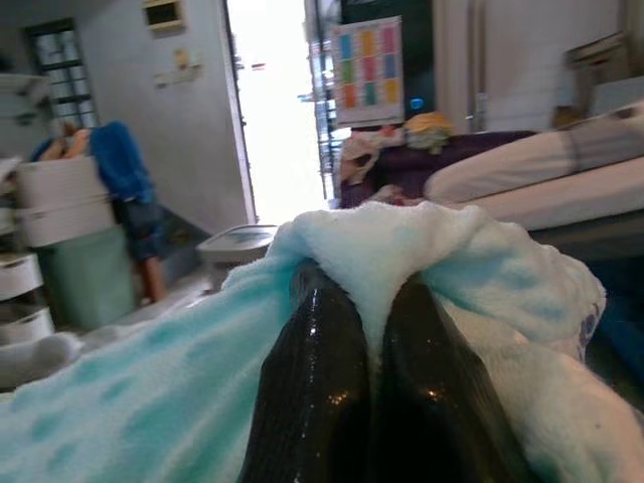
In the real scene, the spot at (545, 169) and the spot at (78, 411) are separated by 83.5 centimetres, point to point.
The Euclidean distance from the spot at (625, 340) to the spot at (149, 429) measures 101.7 centimetres.
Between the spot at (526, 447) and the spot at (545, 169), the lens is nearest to the spot at (526, 447).
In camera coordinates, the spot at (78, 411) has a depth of 10.2 centimetres.
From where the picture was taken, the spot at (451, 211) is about 10.7 centimetres away.
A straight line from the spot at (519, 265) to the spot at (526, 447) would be 6.2 centimetres long.
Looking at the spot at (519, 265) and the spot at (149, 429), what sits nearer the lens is the spot at (149, 429).
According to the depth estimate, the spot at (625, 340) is 84.1 centimetres from the camera.
